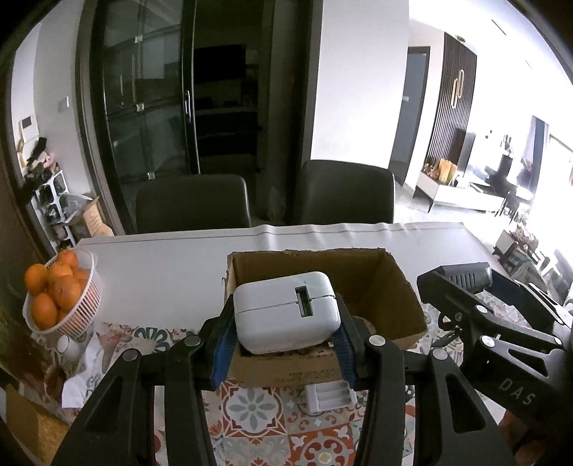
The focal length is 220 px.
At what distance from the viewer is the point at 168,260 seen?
1.569 ft

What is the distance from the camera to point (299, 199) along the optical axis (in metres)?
0.77

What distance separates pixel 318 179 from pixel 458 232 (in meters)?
0.57

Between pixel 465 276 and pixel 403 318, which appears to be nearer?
pixel 465 276

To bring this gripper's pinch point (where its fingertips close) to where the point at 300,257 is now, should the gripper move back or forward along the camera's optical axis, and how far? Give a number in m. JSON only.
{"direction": "forward", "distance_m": 0.170}

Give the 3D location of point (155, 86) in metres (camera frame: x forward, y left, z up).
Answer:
(0.924, 0.790, 0.972)

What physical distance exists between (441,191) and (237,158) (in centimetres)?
229.3

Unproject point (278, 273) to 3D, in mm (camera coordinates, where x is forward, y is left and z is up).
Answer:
(317, 8, -42)

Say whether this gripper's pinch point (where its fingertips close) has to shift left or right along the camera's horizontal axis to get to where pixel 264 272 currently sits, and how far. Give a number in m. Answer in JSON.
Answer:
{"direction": "left", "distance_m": 0.028}

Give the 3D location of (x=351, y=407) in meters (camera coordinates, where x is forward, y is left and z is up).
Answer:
(0.257, -0.103, -0.250)

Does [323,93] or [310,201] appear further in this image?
[323,93]

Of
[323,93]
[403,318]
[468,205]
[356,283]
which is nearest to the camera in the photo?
[403,318]

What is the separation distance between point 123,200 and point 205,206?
4.307 feet

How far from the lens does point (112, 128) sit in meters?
1.01

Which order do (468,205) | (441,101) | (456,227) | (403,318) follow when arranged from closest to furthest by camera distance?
(403,318) < (456,227) < (441,101) < (468,205)

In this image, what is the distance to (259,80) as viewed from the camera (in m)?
1.15

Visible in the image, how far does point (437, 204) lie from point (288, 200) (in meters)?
2.02

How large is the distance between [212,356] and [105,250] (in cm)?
64.4

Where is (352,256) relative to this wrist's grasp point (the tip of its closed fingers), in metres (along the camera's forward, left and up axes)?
(0.178, -0.099, 0.017)

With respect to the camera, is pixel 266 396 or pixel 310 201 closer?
pixel 266 396

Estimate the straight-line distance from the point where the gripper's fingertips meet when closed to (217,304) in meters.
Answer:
0.31

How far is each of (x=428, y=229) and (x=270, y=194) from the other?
1.25 m

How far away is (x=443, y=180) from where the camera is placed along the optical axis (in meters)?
2.02

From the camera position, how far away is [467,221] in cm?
217.4

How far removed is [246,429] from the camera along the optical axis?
229 mm

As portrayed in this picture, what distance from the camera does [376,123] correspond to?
1.19 meters

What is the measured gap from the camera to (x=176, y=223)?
59.1cm
